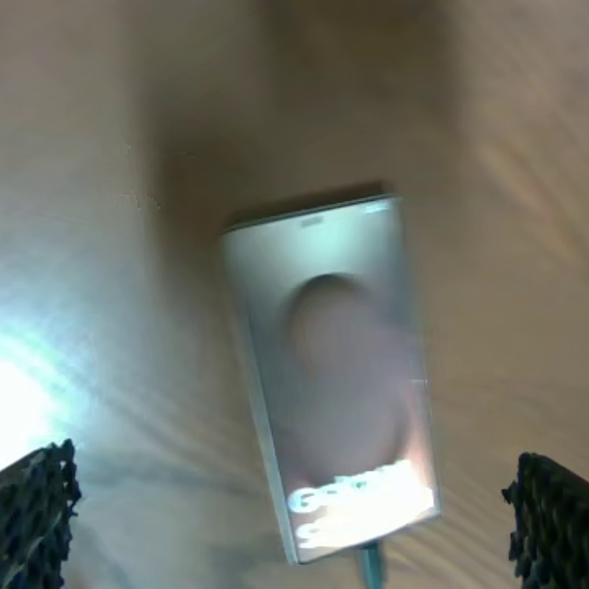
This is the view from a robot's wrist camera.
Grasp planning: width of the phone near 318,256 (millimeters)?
81 mm.
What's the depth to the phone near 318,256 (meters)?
0.229 m.
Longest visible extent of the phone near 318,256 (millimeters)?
163 mm.
